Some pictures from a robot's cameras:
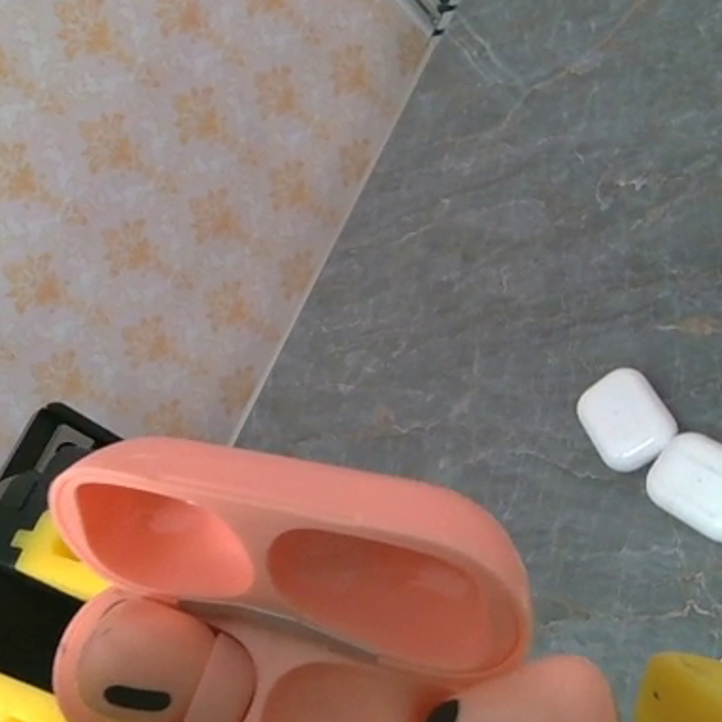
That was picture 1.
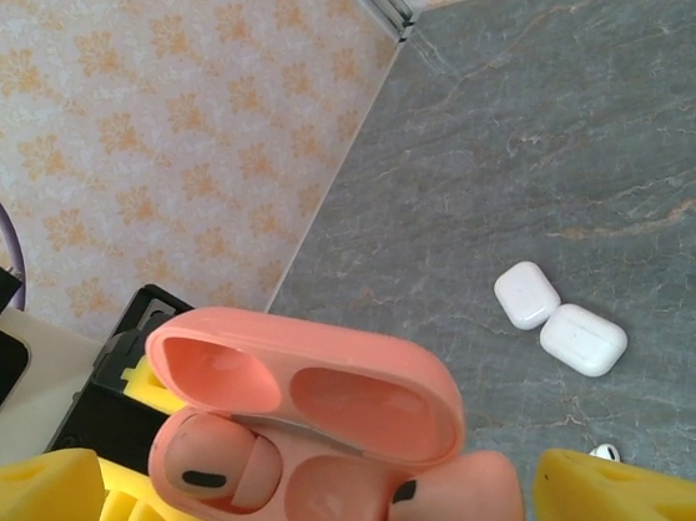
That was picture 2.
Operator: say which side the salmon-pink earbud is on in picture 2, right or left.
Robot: left
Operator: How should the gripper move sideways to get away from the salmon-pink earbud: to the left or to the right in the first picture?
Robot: right
